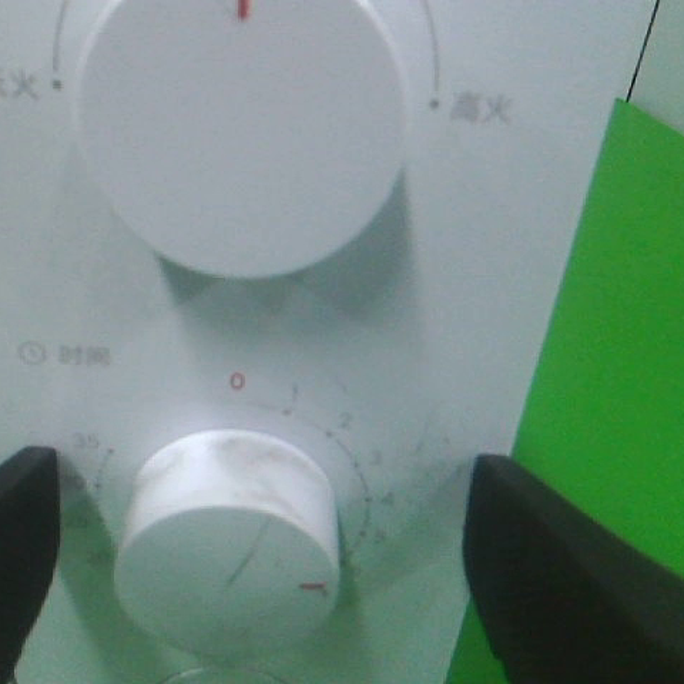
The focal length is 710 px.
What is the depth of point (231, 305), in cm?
10.5
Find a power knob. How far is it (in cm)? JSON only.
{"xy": [242, 124], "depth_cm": 7.6}
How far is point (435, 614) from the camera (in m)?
0.144
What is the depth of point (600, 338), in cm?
10.1
